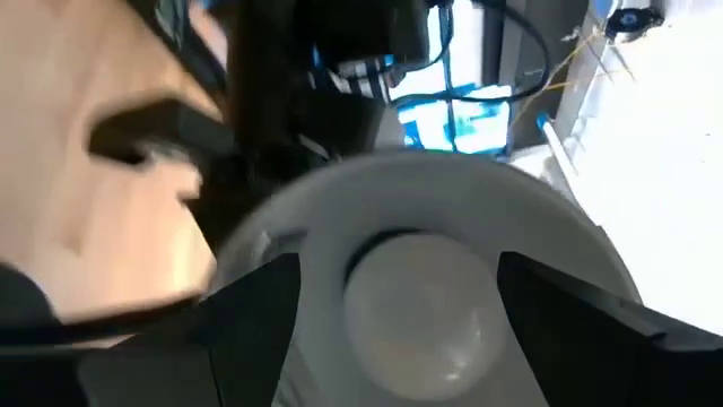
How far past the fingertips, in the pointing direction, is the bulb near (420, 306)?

about 25 millimetres

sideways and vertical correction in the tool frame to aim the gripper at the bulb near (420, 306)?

right by 10 millimetres, down by 32 millimetres

